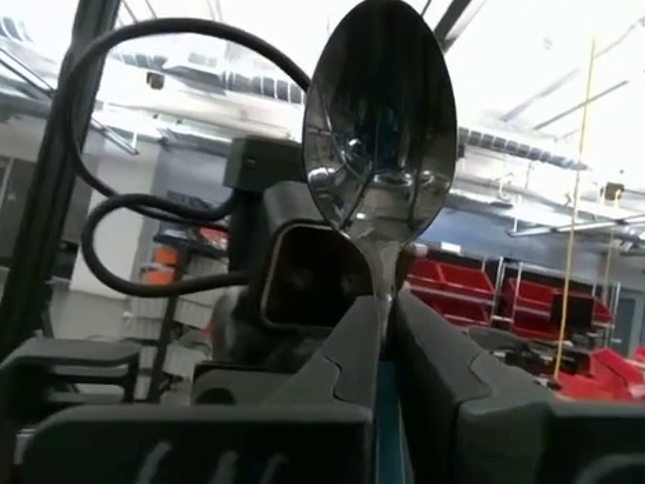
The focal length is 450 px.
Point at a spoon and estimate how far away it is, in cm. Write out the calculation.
Position in the image: (381, 104)
Endpoints: (305, 164), (455, 164)
Apparent size = 455 - 305 = 150 px
Physical size ≈ 3.7 cm
Depth = focal length · physical size / apparent size = 450 · 3.7 / 150 = 11.1 cm
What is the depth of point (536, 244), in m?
5.06
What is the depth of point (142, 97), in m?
4.45
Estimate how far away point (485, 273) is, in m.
4.50
